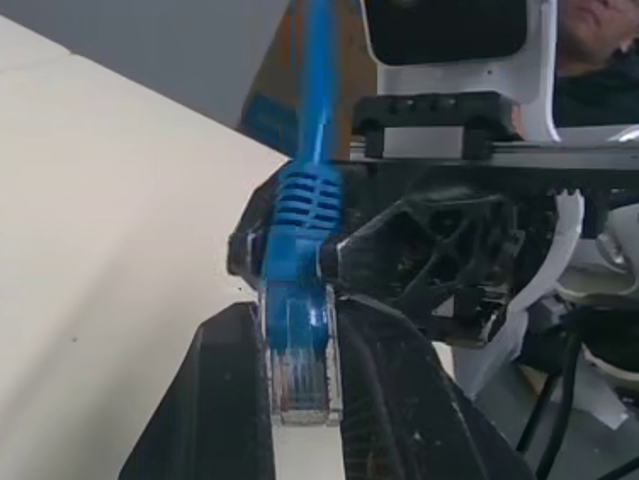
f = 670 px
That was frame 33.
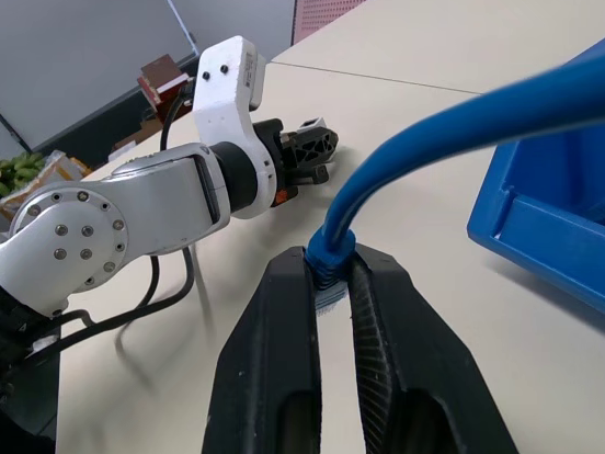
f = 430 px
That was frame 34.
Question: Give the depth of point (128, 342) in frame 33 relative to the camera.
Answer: Roughly 29.9cm.

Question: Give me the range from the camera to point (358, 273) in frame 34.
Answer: It's about 8.4cm away.

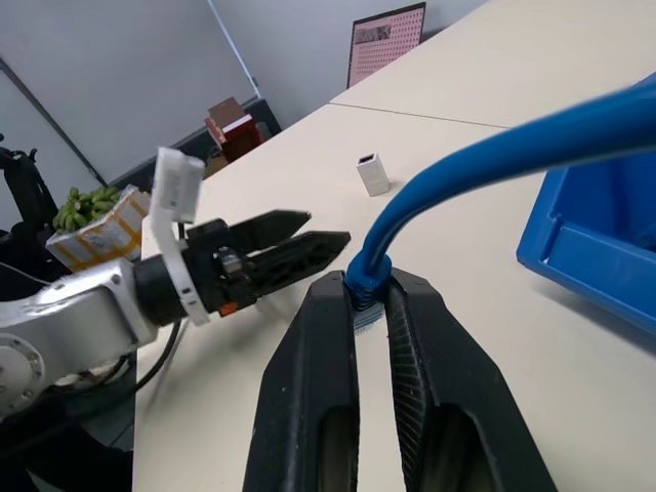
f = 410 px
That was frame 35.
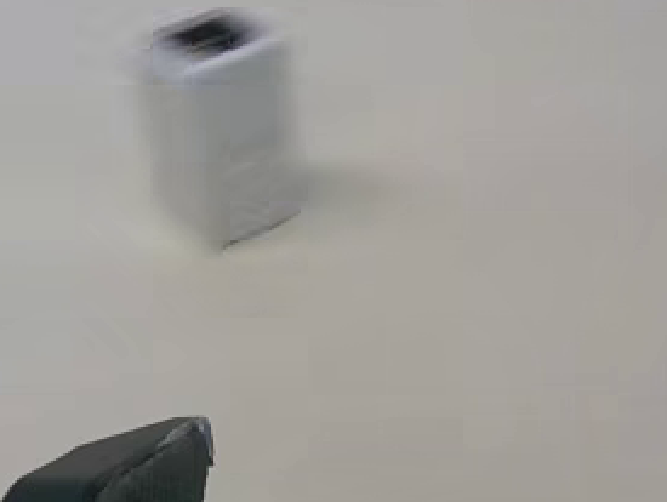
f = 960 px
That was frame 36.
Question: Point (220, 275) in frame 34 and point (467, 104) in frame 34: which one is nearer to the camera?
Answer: Closer: point (467, 104) in frame 34

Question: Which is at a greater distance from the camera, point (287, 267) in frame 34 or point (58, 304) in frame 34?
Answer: That would be point (58, 304) in frame 34.

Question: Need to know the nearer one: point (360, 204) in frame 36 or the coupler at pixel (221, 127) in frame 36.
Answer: The coupler at pixel (221, 127) in frame 36 is closest.

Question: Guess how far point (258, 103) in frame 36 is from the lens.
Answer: It's 16.7cm away.

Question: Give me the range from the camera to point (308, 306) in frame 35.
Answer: The camera is 7.6cm from point (308, 306) in frame 35.

